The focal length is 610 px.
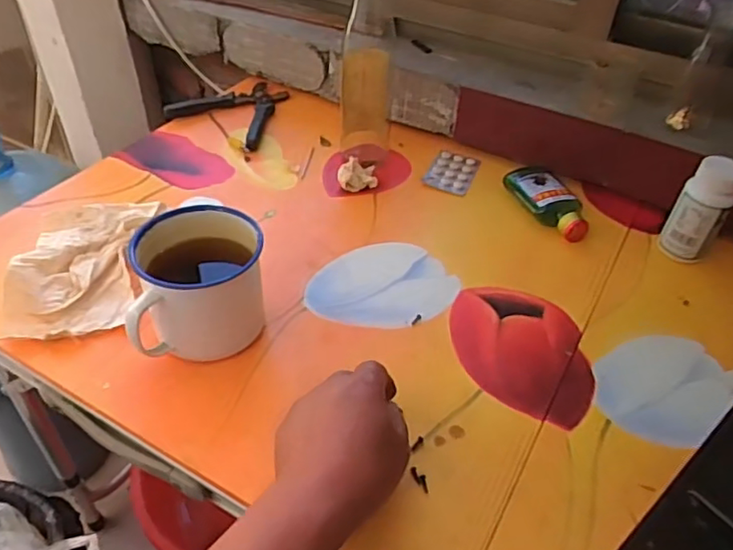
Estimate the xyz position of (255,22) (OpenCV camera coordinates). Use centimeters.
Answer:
(-15.9, -36.2, 87.4)

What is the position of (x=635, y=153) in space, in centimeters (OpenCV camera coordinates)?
(31.1, -14.0, 70.7)

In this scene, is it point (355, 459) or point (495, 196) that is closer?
point (355, 459)

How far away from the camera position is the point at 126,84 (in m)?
1.067

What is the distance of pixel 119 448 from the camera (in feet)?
1.647

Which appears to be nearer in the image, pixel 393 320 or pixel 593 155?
pixel 393 320

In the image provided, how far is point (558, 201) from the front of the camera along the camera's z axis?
68.9 cm

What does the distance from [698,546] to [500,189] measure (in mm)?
478

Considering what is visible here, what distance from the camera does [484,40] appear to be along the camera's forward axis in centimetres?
80.3

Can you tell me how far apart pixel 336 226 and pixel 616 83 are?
14.19 inches

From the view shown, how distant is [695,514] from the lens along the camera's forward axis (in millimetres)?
309

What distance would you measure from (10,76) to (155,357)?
1.534 meters

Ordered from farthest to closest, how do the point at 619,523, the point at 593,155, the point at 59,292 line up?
the point at 593,155 > the point at 59,292 > the point at 619,523

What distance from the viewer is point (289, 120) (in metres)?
0.850

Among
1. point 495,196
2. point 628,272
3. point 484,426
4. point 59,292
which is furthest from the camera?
point 495,196

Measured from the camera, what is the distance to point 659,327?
0.639 meters

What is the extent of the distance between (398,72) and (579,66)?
0.771ft

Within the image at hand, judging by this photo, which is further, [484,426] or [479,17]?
[479,17]

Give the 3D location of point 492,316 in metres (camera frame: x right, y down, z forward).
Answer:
(0.121, 0.040, 0.586)

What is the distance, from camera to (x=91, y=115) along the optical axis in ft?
3.462

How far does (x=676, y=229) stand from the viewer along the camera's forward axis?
2.097 ft

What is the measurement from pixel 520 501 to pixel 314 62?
2.106 ft

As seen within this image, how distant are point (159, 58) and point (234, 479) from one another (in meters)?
0.874
